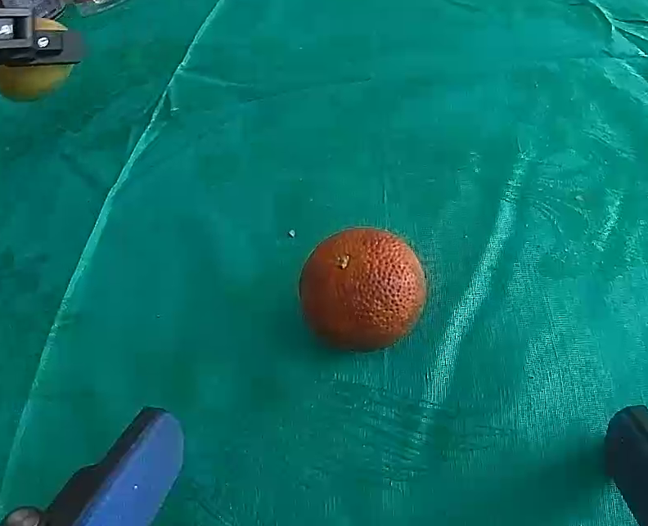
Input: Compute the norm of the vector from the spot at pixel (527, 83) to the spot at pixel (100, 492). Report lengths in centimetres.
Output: I get 20.8 centimetres.
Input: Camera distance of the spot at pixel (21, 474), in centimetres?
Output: It's about 13.0 centimetres away.
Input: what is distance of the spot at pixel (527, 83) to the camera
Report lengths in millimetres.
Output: About 193 millimetres.
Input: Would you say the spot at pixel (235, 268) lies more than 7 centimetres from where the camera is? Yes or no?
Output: yes
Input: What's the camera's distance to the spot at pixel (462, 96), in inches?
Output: Maybe 7.7 inches.
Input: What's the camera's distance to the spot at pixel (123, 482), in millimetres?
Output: Looks like 86 millimetres.
